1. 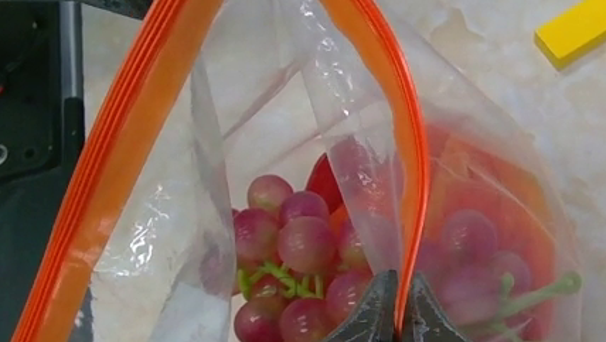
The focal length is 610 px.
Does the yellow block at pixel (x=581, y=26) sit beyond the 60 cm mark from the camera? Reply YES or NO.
NO.

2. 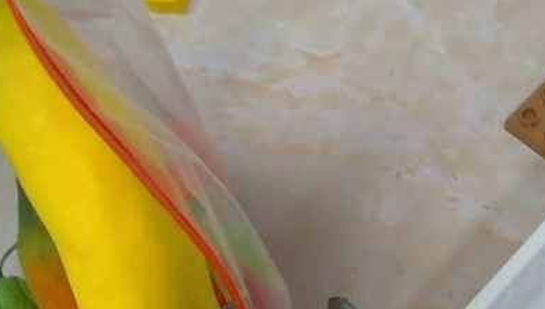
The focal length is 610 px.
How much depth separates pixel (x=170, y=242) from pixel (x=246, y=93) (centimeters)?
21.2 cm.

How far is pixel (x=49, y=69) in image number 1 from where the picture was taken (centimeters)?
43.8 cm.

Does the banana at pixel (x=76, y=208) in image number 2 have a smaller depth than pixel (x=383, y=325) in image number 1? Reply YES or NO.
NO.

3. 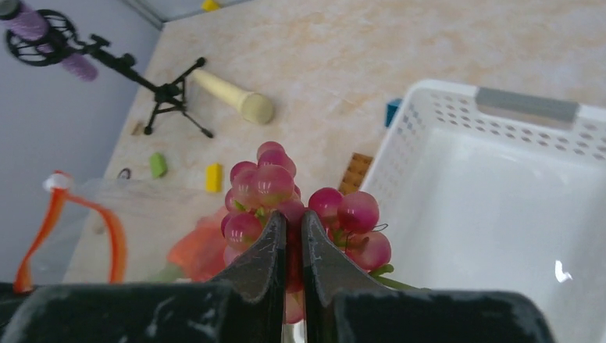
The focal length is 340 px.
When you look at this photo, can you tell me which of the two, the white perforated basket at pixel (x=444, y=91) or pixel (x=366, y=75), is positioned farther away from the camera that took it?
Pixel (x=366, y=75).

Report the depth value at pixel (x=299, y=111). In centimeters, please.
52.9 cm.

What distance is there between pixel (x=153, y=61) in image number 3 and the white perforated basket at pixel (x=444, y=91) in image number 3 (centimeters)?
71.8 cm.

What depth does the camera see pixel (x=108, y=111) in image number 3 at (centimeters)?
81.2 cm.

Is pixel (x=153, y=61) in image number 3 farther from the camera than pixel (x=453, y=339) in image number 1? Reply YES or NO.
YES.

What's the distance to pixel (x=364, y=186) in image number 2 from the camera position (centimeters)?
31.5 cm.

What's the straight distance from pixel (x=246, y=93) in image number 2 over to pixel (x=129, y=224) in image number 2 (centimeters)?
22.2 cm.

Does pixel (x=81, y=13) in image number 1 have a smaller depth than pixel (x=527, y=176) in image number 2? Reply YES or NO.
NO.

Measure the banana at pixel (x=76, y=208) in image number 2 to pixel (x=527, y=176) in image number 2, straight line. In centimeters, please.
22.8 cm.

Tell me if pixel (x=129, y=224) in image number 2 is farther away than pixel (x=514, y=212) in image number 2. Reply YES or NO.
NO.

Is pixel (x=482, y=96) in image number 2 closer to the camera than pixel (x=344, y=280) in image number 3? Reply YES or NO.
NO.

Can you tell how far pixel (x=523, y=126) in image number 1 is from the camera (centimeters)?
33.5 cm.

